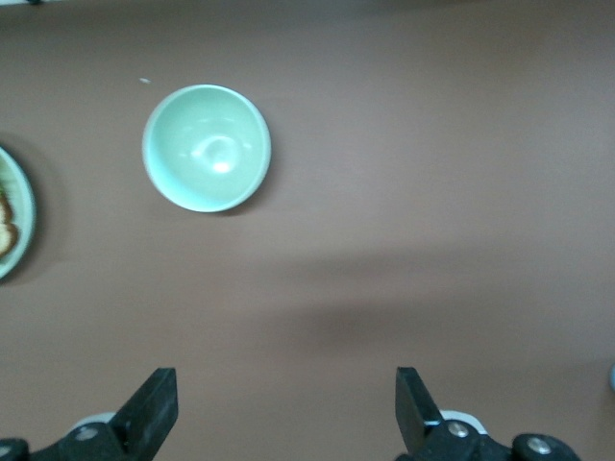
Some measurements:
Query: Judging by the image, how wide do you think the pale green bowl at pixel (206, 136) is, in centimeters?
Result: 14.0 cm
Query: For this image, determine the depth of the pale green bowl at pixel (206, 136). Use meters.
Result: 0.437 m
